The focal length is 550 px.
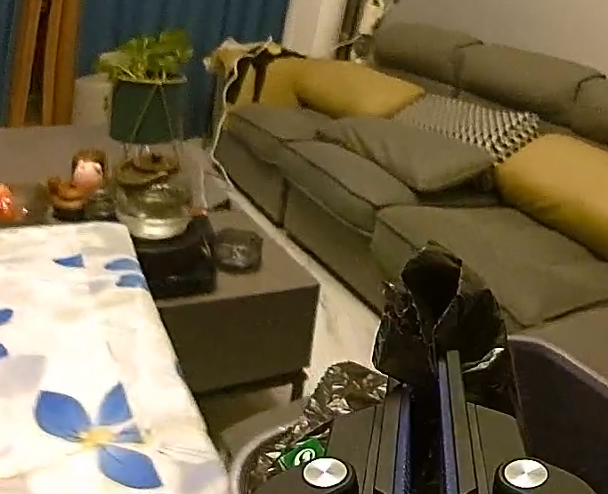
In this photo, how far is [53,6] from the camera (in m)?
2.59

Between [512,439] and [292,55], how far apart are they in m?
2.95

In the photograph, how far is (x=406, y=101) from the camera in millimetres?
2274

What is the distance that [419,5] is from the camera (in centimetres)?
276.6

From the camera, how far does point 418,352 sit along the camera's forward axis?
11.5 cm

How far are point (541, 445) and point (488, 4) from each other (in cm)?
248.9

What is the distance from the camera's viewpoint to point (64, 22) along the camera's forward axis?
2.67 m

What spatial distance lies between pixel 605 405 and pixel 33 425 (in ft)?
1.17

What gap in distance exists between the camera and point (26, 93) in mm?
2713

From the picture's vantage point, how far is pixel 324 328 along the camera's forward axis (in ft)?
5.32

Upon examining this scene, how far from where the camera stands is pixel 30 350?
1.168ft

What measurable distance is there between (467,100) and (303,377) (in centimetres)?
164.3

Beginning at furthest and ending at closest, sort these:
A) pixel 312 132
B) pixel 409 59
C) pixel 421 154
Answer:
pixel 409 59 → pixel 312 132 → pixel 421 154

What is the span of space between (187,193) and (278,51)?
2025 millimetres

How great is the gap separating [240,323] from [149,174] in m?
0.31

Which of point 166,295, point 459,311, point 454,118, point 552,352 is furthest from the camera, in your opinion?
point 454,118

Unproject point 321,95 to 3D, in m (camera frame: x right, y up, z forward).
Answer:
(0.071, 0.734, 2.584)

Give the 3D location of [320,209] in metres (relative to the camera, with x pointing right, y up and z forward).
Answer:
(0.054, 0.127, 1.855)

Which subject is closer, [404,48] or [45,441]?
[45,441]

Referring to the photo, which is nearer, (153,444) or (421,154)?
(153,444)

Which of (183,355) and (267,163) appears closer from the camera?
(183,355)

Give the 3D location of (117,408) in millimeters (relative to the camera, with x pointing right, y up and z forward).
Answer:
(-123, -101, 324)

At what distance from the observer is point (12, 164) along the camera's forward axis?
1.38m
